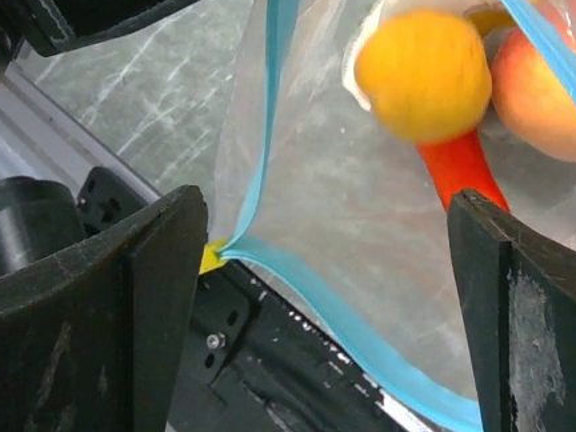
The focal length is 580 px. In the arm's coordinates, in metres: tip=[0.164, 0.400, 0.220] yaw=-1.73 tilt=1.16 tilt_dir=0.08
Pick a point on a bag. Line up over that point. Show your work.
Bag: at (527, 94)
Where the gripper would land: (514, 235)
Error right in the picture ≈ 0.030 m
Error up in the picture ≈ 0.055 m
Picture right, in the arm's axes = (cos(yaw), sin(yaw)) = (cos(-1.73), sin(-1.73)) = (-0.159, -0.987)
Picture up, in the arm's axes = (-sin(yaw), cos(yaw)) = (0.987, -0.159)
Move = error right · picture right + error up · picture up = 0.030 · (-0.159, -0.987) + 0.055 · (0.987, -0.159) = (0.050, -0.038) m
Target = tip + move = (0.164, 0.400) + (0.050, -0.038) = (0.214, 0.362) m
Distance to move = √(0.050² + (-0.038)²) = 0.063 m
Lined up already (within 0.02 m)? 0.063 ≥ 0.02, so no
